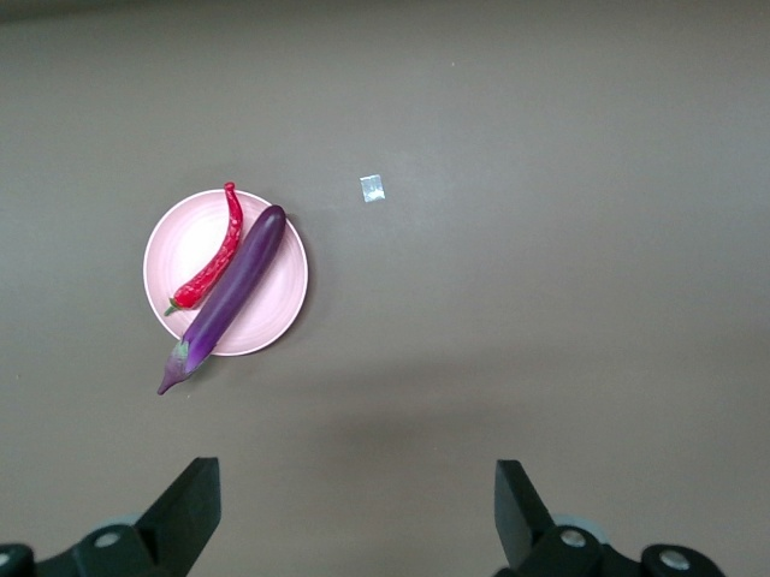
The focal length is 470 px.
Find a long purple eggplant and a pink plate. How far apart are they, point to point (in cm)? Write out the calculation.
Long purple eggplant: pixel (253, 259), depth ≈ 53.2 cm
Pink plate: pixel (185, 239), depth ≈ 57.1 cm
Difference across the image ≈ 9.8 cm
Depth difference = 57.1 - 53.2 = 3.9 cm
Distance = sqrt(difference across the image^2 + depth difference^2) = sqrt(9.8^2 + 3.9^2) = 10.5 cm
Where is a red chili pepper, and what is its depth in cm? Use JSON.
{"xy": [188, 295], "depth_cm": 55.4}
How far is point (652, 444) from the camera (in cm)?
56.8
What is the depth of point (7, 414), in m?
0.599
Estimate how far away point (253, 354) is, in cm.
58.3
